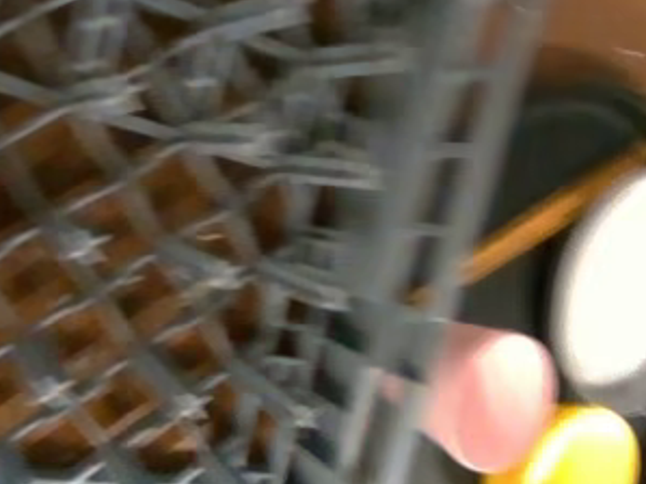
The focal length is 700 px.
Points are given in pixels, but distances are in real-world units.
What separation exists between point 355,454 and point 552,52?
0.292m

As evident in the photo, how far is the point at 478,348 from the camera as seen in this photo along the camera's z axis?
1.195ft

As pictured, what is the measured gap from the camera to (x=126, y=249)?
33.4cm

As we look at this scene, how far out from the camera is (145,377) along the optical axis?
1.132 ft

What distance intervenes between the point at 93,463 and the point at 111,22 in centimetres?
20.4

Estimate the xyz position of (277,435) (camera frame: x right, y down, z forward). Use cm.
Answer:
(-2.6, 11.0, 39.3)

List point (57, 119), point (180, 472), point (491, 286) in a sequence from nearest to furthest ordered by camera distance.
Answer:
1. point (57, 119)
2. point (180, 472)
3. point (491, 286)

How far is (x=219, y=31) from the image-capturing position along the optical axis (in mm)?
334

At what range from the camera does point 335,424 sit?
1.182 feet

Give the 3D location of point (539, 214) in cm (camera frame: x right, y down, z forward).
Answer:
(14.6, -1.8, 47.5)

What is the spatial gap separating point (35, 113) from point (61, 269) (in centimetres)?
6.9

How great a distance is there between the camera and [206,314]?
1.178ft

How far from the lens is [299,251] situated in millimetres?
376

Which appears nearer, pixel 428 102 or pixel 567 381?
pixel 428 102

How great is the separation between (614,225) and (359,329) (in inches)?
10.05

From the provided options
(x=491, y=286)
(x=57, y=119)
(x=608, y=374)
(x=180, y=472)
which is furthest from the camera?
(x=608, y=374)

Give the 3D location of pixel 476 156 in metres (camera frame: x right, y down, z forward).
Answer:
(0.069, -0.038, 0.320)

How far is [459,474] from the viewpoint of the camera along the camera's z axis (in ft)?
1.576

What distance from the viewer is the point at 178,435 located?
0.358 m

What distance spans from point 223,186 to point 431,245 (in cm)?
10.6

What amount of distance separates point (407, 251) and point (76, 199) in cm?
15.4

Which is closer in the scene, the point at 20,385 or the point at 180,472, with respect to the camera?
the point at 20,385
